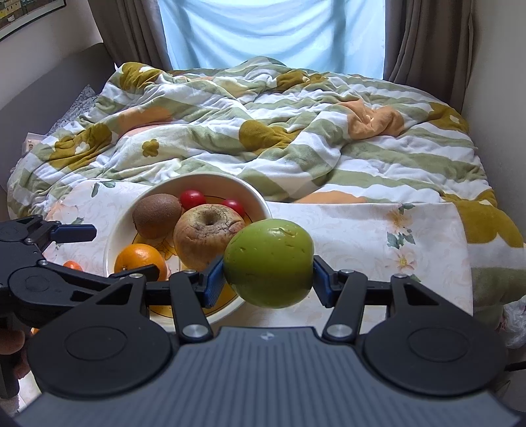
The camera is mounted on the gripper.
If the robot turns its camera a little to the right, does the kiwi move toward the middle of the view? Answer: no
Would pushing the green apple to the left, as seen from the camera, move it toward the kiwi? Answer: yes
